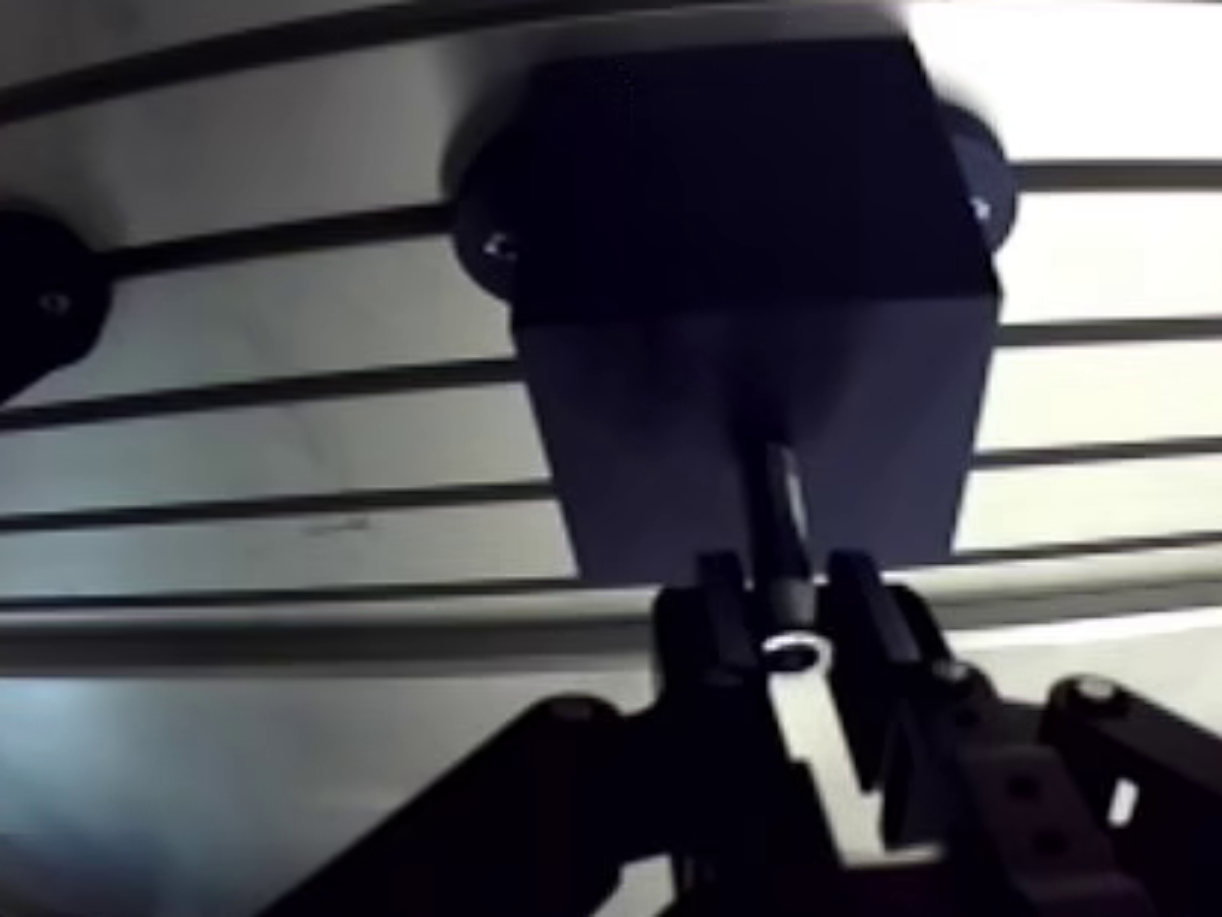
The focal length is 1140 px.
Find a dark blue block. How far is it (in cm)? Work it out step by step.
Position in the image: (741, 246)
Edges: (512, 330), (999, 287)
Size in the image = √((999 - 512)² + (330 - 287)²) = 489 px
Physical size ≈ 7.3 cm
Distance = focal length × physical size / size in the image = 1140 × 7.3 / 489 = 17.0 cm
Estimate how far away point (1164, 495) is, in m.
0.315
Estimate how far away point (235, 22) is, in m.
0.200
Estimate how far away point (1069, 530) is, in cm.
33.0
